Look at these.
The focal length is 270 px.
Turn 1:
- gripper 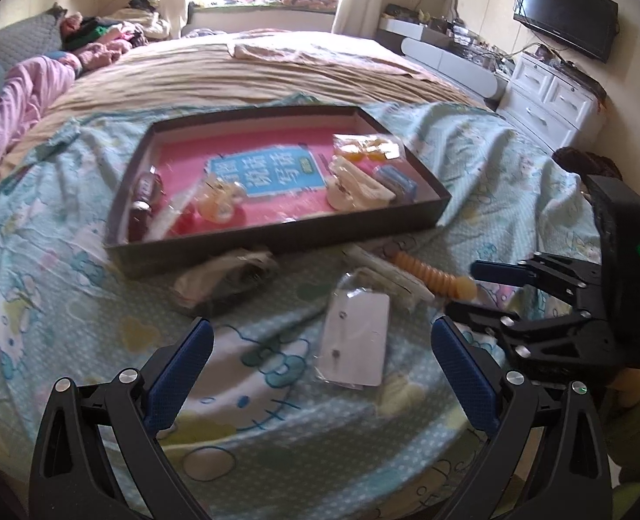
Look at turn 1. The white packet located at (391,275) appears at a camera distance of 19 cm.
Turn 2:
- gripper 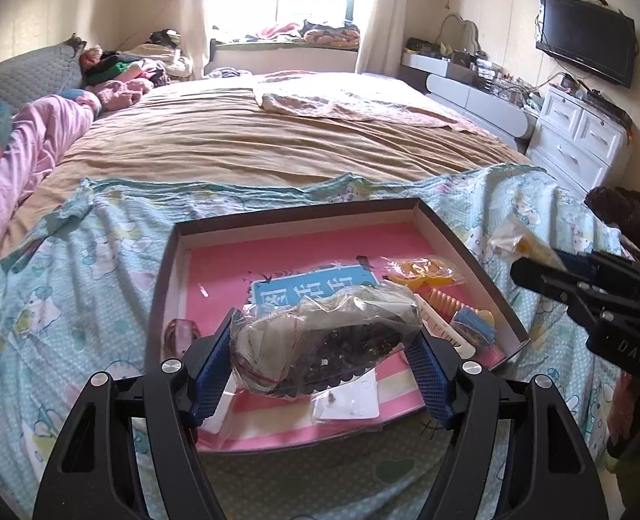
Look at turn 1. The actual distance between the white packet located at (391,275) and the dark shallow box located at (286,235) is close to 8 cm.
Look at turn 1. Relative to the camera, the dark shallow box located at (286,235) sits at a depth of 19 cm.
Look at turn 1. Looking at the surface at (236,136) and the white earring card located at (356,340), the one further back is the surface at (236,136).
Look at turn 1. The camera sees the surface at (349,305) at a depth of 17 cm.
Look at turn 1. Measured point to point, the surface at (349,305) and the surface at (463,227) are 18 cm apart.
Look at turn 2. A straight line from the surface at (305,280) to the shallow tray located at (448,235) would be 17 cm long.
